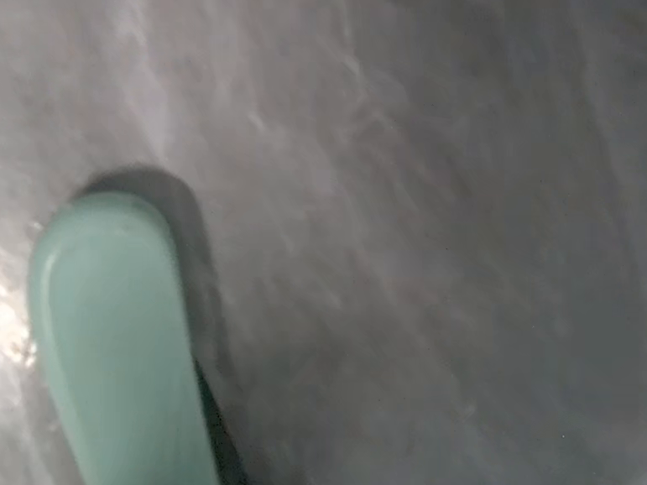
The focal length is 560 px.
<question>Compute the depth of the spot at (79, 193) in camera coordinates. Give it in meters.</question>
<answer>Its depth is about 0.070 m.</answer>
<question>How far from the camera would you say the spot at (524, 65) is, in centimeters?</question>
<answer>Depth: 8.3 cm.</answer>
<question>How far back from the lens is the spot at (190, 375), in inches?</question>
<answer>Maybe 2.9 in.</answer>
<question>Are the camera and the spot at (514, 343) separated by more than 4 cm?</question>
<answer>Yep.</answer>
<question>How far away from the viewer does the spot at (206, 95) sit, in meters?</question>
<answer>0.072 m.</answer>
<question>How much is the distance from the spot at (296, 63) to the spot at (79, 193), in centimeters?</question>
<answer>About 3.3 cm.</answer>
